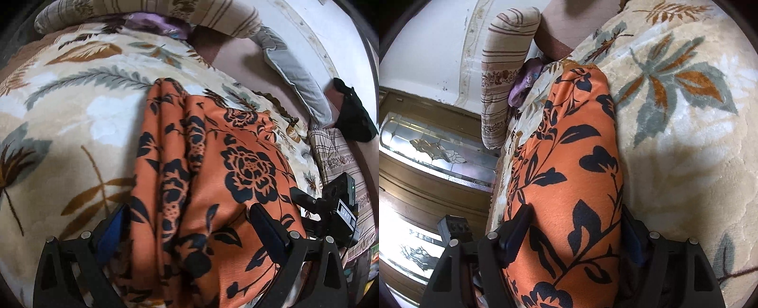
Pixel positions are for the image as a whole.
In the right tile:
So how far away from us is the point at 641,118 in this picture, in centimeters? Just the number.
12.0

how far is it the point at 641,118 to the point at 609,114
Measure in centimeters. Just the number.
3.2

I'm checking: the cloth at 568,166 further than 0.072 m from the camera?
yes

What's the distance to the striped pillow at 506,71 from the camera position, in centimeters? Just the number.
36.1

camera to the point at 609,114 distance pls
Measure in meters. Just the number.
0.129

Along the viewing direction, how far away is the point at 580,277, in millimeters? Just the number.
73

